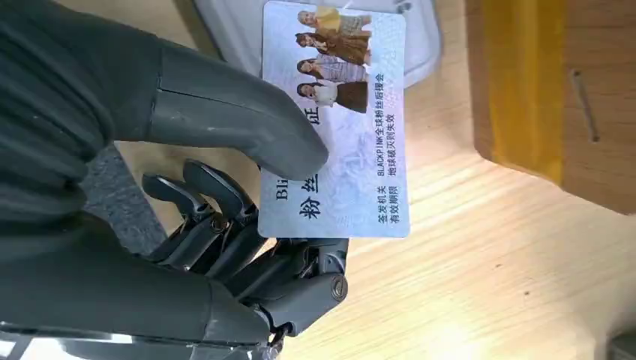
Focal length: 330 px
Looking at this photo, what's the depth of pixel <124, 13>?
7.0 inches.
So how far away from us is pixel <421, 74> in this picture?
7.6 inches.
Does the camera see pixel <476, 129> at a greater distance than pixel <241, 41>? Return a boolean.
True
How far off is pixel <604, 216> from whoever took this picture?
9.9 inches.
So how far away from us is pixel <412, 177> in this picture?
8.5 inches.
